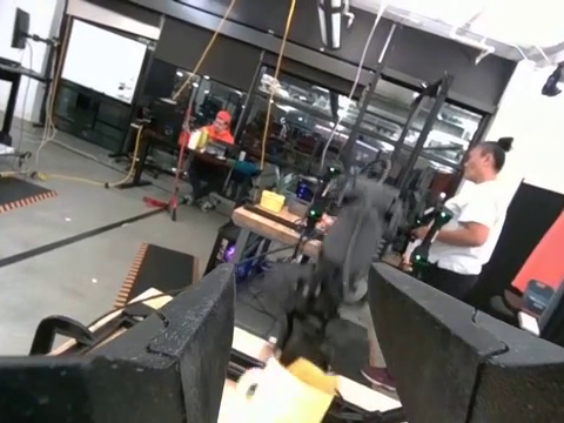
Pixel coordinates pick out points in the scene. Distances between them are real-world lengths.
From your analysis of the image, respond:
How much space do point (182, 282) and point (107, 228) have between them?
95.0 cm

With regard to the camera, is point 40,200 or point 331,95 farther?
point 331,95

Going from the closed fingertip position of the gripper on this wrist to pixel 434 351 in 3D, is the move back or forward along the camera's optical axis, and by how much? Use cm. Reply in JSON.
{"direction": "back", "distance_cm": 3.7}

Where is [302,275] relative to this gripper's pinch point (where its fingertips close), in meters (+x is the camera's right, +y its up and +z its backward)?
(0.019, -0.060, -0.368)

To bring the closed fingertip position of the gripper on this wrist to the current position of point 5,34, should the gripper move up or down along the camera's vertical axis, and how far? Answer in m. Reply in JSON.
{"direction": "up", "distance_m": 1.782}

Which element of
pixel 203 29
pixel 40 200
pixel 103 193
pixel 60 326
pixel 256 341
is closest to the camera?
pixel 60 326

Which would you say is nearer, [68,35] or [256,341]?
[256,341]

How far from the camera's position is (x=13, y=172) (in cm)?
357.2

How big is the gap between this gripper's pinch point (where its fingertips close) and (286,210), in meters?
2.493

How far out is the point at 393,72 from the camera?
4.835 m

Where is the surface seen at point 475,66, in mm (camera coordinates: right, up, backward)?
(2390, 1798, -4775)

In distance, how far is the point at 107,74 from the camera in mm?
4979

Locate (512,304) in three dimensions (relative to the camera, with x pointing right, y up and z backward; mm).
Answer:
(1958, -795, -3266)

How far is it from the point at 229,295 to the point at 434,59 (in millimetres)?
5428

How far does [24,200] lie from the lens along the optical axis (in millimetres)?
3090

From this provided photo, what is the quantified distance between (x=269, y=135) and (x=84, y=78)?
103.58 inches

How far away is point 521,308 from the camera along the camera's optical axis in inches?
123.58

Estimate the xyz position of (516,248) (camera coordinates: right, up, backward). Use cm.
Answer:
(275.9, -43.8, -454.4)

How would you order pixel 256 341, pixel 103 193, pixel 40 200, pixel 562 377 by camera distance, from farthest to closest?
pixel 103 193 > pixel 40 200 > pixel 256 341 > pixel 562 377

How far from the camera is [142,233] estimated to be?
3.391 m

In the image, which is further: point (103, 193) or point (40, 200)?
point (103, 193)

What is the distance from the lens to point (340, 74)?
4.867 m

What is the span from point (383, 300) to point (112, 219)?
3687 mm

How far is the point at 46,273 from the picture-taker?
2243 millimetres

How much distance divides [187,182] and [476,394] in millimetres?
5194

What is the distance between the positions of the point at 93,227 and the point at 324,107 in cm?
317.2

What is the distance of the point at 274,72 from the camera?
491.4cm
